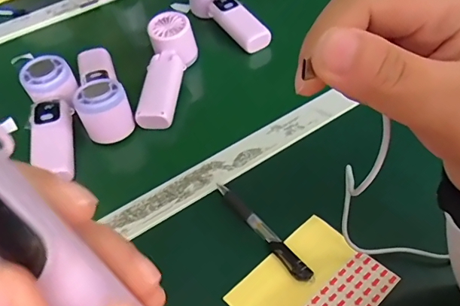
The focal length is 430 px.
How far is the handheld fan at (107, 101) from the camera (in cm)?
53.3
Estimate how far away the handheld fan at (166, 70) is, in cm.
53.8
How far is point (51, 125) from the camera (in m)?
0.47
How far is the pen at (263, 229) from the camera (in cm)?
41.1
